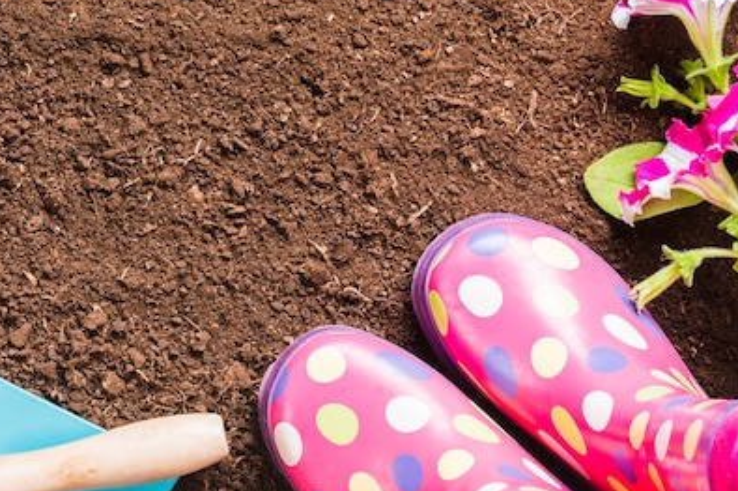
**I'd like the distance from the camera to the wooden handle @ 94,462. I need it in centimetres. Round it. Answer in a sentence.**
From the lens, the wooden handle @ 94,462 is about 72 cm away.

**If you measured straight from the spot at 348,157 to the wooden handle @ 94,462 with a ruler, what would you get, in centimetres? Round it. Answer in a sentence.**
The direct distance between the spot at 348,157 and the wooden handle @ 94,462 works out to 18 cm.

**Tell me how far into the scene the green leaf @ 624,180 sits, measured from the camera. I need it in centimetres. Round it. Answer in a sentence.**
The camera depth at the green leaf @ 624,180 is 77 cm.

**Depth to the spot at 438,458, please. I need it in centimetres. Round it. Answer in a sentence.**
The camera depth at the spot at 438,458 is 74 cm.

